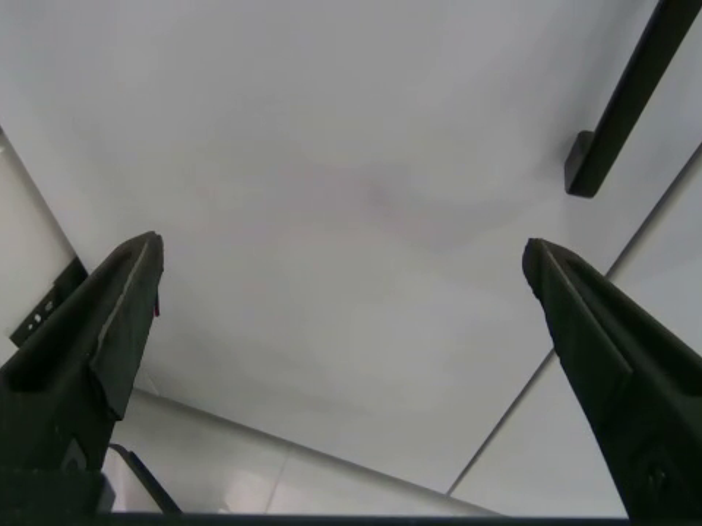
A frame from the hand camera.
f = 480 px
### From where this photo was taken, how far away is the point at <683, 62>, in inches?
Approx. 7.6 inches.

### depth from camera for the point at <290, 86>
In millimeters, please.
Approx. 246 millimeters.

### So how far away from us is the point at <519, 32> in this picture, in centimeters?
Approx. 20.0 centimeters.

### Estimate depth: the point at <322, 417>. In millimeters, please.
Approx. 526 millimeters.

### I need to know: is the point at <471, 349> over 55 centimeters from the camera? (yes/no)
No.

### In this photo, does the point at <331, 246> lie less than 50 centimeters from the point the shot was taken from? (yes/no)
Yes.

